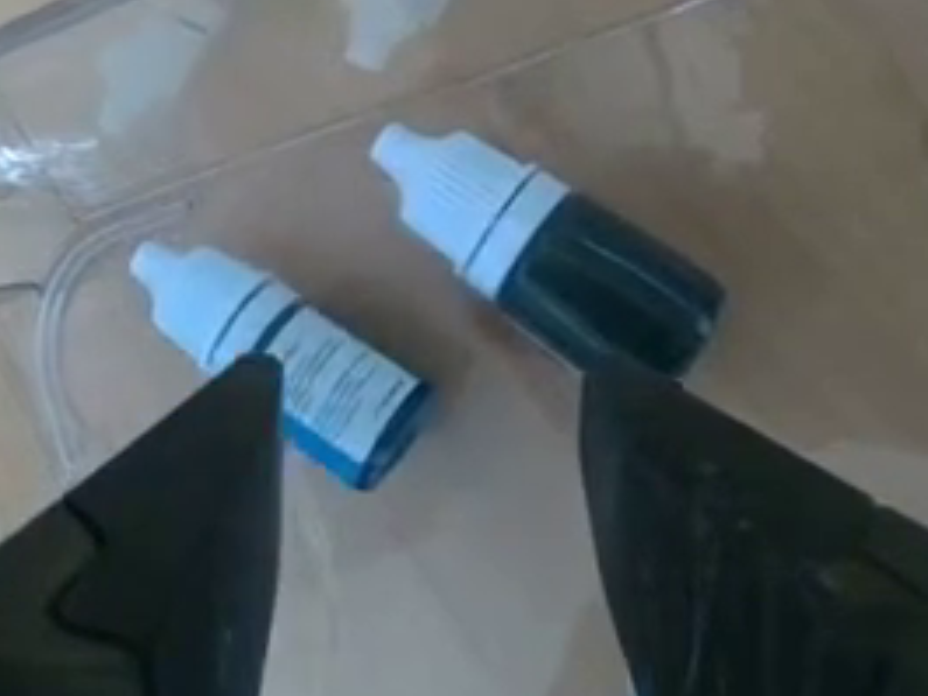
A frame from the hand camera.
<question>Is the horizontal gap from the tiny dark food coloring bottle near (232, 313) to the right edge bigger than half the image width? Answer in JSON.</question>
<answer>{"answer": "yes"}</answer>
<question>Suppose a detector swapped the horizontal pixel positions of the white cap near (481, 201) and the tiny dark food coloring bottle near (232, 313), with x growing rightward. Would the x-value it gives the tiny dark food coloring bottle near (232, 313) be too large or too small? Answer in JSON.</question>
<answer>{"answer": "too large"}</answer>
